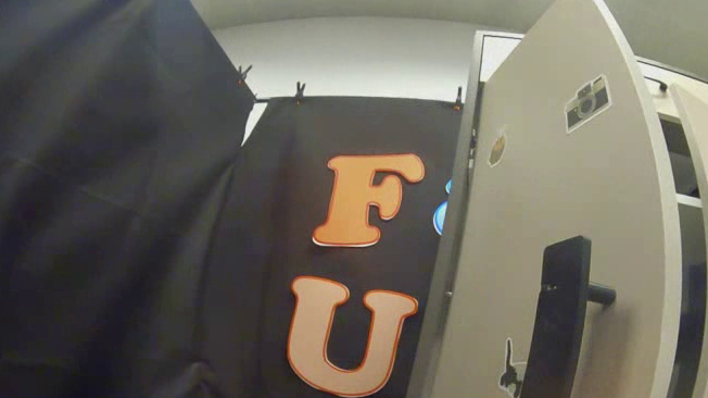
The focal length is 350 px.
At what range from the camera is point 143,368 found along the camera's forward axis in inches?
23.42

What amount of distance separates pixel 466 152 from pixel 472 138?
0.092 ft

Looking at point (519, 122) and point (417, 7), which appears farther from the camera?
point (417, 7)

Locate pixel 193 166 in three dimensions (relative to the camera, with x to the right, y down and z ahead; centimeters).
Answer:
(-41.3, -10.6, 83.0)

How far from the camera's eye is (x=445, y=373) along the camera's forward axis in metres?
0.27

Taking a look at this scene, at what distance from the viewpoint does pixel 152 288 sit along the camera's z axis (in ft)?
2.19

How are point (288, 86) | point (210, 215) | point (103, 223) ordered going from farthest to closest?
1. point (288, 86)
2. point (210, 215)
3. point (103, 223)

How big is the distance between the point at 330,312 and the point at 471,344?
0.58 meters

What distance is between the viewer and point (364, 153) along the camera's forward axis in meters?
0.99

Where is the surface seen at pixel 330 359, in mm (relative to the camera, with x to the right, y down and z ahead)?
(-65, 423, 737)

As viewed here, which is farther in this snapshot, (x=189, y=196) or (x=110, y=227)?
(x=189, y=196)

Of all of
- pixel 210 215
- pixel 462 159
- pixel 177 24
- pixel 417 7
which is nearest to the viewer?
pixel 462 159

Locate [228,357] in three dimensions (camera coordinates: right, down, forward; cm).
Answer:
(-34.1, 44.5, 77.3)

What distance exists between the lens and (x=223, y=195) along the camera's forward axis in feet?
3.08

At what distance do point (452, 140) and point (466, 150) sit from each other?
57.8cm

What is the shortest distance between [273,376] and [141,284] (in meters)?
0.42

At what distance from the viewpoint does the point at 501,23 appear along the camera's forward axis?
1.81 meters

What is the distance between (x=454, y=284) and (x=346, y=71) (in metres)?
1.71

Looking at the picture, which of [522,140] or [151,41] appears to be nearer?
[522,140]

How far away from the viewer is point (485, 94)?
424mm

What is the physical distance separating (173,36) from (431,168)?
77.9 centimetres

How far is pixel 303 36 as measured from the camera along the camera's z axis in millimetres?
1990

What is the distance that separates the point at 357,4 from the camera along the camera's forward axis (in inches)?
79.49
